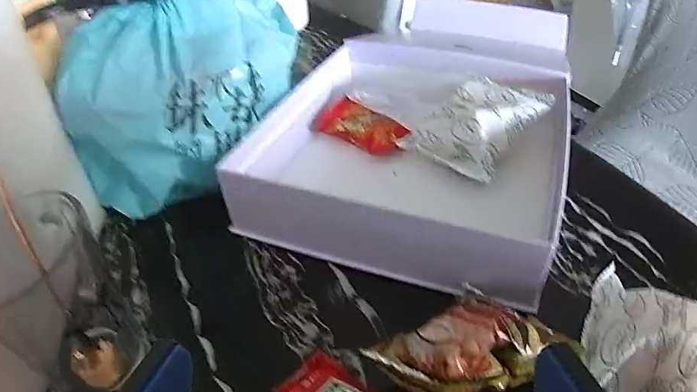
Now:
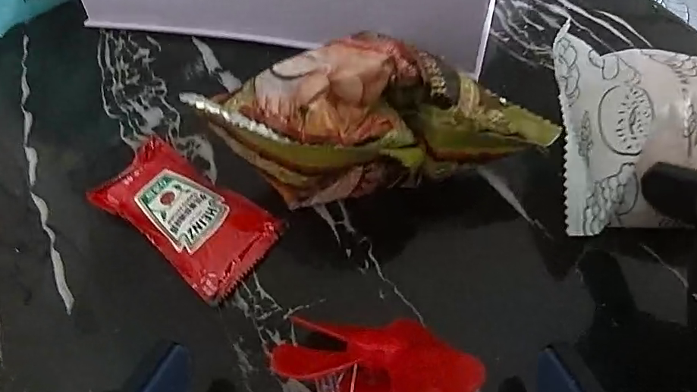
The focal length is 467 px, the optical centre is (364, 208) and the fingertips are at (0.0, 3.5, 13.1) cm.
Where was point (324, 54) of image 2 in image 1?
[453, 327]
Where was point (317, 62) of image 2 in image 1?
[450, 333]
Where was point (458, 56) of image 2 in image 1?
[524, 295]
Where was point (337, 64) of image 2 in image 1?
[464, 336]
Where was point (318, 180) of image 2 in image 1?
out of view
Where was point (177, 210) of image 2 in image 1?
out of view
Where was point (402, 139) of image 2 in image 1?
[497, 371]
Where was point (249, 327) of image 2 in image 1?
out of view
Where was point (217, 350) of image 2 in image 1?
out of view
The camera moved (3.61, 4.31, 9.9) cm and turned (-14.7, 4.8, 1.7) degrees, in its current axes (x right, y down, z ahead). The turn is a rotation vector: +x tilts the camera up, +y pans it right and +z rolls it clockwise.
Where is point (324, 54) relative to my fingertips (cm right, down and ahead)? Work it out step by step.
Match in image 1: (453, 327)
Lens distortion: too large to triangulate
Depth by eye ≈ 13.0 cm
Right of the camera ≈ -1.2 cm
Down from the camera ≈ -4.5 cm
From the fingertips = (right, down, depth) − fingertips = (-1.2, -4.5, 13.0) − (0.0, 3.5, 13.1) = (-1.2, -8.0, -0.1) cm
Between the fingers? no
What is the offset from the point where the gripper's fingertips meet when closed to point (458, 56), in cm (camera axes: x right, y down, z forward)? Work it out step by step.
Match in image 1: (524, 295)
Lens distortion: too large to triangulate
Depth by eye ≈ 18.4 cm
Right of the camera ≈ 3.9 cm
Down from the camera ≈ -6.3 cm
From the fingertips = (right, down, depth) − fingertips = (3.9, -6.3, 18.4) − (0.0, 3.5, 13.1) = (3.9, -9.8, 5.3) cm
Between the fingers? no
